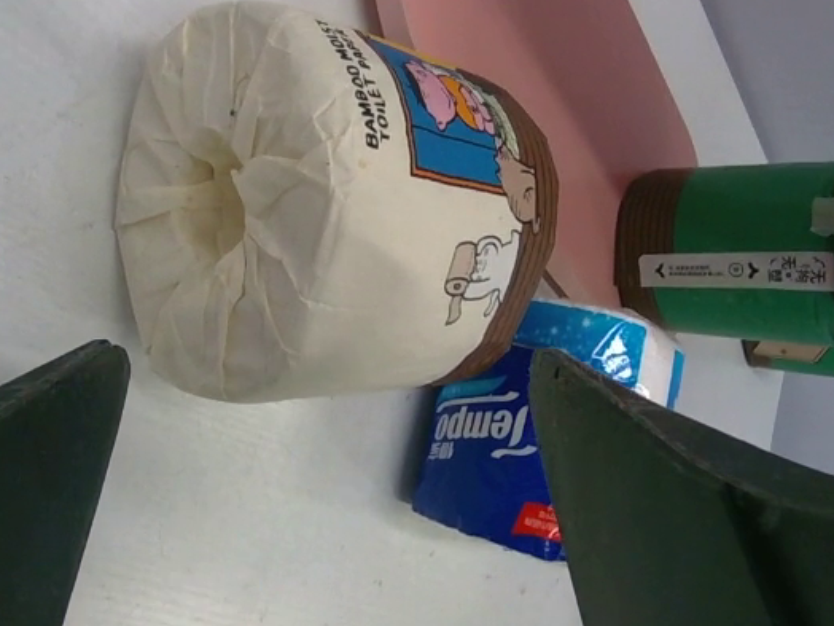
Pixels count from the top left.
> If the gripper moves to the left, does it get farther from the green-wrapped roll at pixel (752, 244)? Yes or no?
yes
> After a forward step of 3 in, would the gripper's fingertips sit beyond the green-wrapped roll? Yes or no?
no
